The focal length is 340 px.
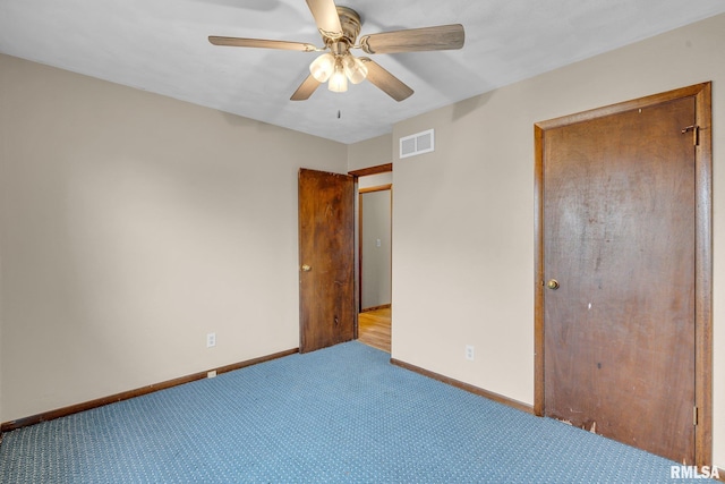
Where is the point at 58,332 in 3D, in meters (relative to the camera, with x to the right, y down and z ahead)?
(-2.11, 0.63, 2.34)

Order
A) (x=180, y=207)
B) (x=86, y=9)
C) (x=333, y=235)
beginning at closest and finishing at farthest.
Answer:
(x=86, y=9), (x=180, y=207), (x=333, y=235)

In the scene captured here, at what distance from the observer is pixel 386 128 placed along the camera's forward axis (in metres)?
3.57

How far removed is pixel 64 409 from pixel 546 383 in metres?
3.40

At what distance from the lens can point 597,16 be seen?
1770mm

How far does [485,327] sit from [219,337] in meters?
2.36

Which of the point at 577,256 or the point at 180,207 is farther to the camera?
the point at 180,207

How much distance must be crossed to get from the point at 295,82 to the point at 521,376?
274 centimetres

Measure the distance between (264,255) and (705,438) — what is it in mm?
3408

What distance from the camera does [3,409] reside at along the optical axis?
2.17 meters

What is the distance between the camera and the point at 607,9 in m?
1.72

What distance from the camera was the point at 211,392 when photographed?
9.11ft

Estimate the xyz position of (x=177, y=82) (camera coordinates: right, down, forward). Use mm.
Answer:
(-1393, -1202, 2537)

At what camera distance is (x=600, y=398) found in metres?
2.16

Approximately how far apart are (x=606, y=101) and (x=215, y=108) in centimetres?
304

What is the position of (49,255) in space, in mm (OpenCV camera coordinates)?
(-2144, 93, 2309)

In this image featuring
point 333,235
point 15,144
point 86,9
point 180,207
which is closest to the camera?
point 86,9

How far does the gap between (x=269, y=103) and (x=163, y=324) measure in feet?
6.79

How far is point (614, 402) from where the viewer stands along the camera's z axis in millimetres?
2117

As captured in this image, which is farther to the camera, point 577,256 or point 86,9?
point 577,256

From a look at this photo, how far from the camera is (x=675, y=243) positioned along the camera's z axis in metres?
1.89

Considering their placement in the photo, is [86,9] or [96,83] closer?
[86,9]

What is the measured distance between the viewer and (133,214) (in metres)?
2.66
